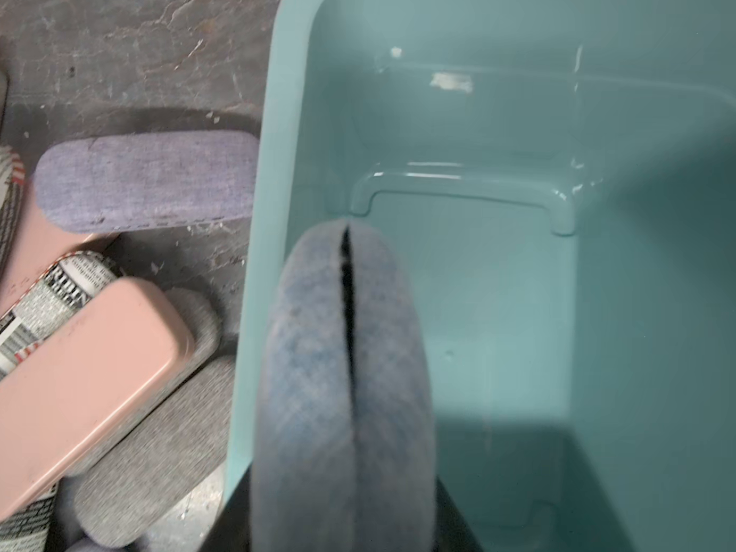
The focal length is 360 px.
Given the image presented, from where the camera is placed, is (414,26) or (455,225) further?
(455,225)

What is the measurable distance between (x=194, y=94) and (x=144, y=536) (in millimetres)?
340

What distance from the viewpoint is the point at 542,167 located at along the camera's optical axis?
26.6 cm

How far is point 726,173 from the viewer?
0.566ft

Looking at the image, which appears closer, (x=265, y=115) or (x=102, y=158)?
(x=265, y=115)

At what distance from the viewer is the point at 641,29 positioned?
14.3 centimetres

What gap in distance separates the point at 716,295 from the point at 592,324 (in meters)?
0.092

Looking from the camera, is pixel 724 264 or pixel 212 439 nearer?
pixel 724 264

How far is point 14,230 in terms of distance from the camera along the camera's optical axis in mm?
247

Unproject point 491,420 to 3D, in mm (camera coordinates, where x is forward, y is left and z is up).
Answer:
(286, -94, -104)

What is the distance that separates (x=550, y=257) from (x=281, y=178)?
0.237 metres

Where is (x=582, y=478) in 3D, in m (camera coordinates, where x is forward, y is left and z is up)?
(0.259, -0.145, -0.129)

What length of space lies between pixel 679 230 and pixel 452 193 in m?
0.137

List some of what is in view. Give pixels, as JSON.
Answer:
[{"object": "blue-grey fabric glasses case", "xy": [342, 389]}]

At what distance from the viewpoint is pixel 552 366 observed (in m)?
0.288

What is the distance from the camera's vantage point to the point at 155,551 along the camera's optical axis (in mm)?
280

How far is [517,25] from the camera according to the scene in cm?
14.5

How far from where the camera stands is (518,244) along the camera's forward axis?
28.9cm
